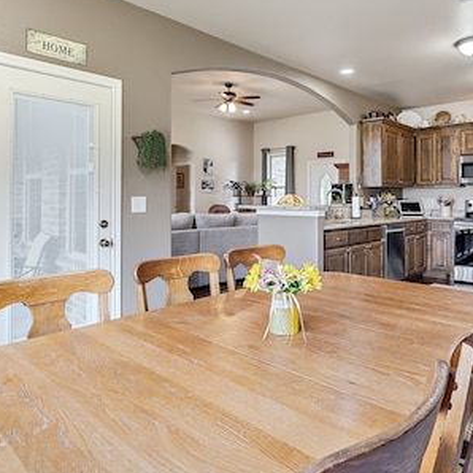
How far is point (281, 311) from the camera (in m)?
1.433
